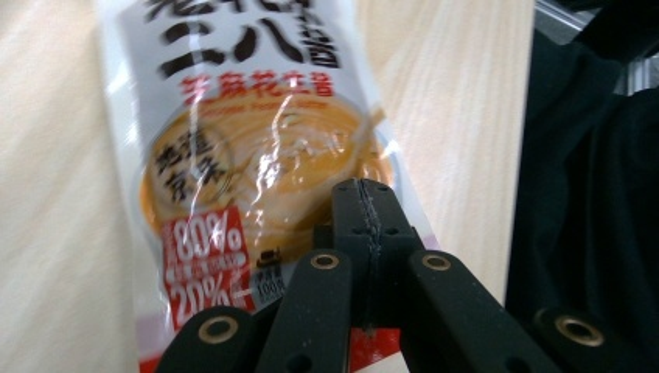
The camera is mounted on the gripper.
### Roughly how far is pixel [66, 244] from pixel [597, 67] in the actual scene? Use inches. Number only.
12.5

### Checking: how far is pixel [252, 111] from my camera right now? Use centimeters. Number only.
9.8

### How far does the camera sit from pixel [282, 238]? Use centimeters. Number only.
9.4

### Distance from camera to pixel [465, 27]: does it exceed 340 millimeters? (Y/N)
N

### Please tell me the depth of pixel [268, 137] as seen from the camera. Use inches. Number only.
3.9

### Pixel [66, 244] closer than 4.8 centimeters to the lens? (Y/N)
N

